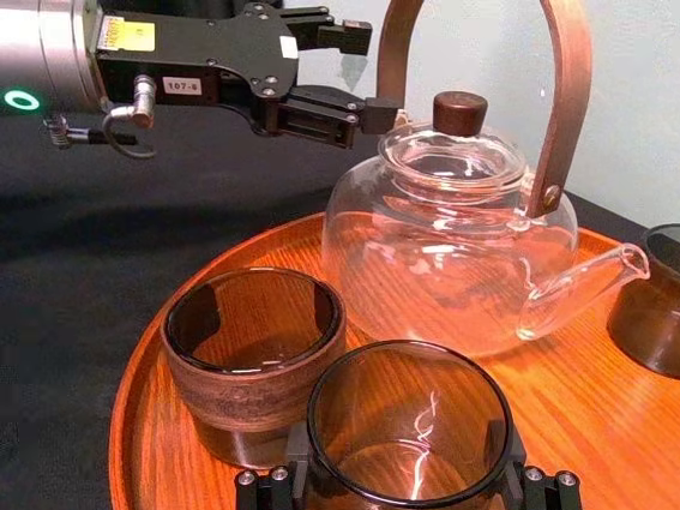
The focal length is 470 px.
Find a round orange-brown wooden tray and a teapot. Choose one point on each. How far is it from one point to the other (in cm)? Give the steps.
Round orange-brown wooden tray: at (667, 455), depth ≈ 21.3 cm
Teapot: at (451, 239), depth ≈ 22.2 cm
Difference in the image plane ≈ 13.9 cm
Depth difference = 22.2 - 21.3 = 0.9 cm
Distance = √(difference in the image plane² + depth difference²) = √(13.9² + 0.9²) = 13.9 cm
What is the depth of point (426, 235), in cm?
22.5
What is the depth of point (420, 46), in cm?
59.2
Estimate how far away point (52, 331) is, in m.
0.27
